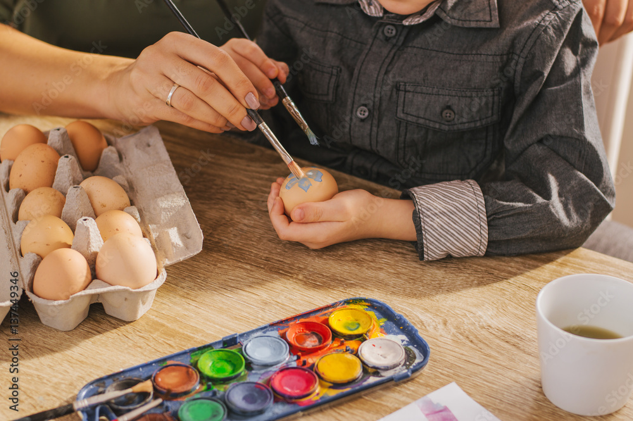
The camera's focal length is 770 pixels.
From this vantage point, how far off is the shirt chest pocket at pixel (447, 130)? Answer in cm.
73.5 centimeters
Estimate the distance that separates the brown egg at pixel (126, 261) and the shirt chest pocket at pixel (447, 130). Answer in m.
0.341 meters
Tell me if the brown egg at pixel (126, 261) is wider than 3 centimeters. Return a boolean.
true
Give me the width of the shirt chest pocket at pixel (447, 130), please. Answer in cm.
8.8 centimeters
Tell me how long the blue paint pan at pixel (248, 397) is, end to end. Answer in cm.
3.0 centimeters
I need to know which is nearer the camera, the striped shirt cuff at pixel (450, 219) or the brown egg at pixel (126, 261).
the brown egg
